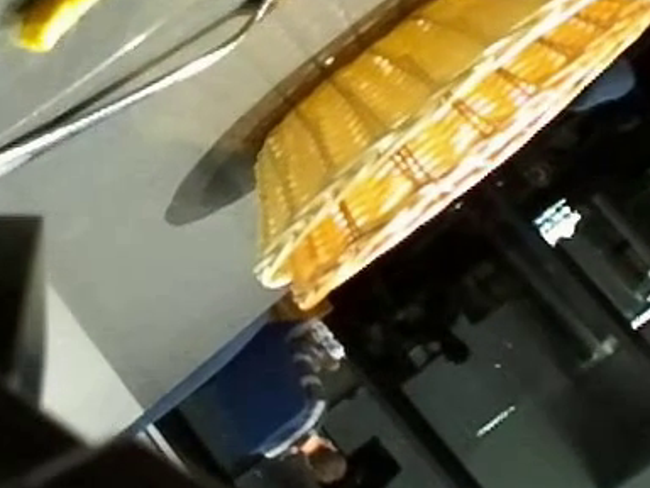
1. Please compare point (173,165) and point (205,38) and say which is nearer to the camera.
Point (205,38)
2. Next: depth of point (368,349) minus depth of point (591,9). In mm, please. A rough figure will do.
6387 mm
3. Less than 10000 mm between the lens and point (356,432)? (yes/no)
Yes
4. From the camera, how far is point (537,65)? In mm, please. A rough figure will do.
553 mm
5. Now find how far point (537,65) is from point (173,165). In mm, please. A rough figure will do.
165 mm
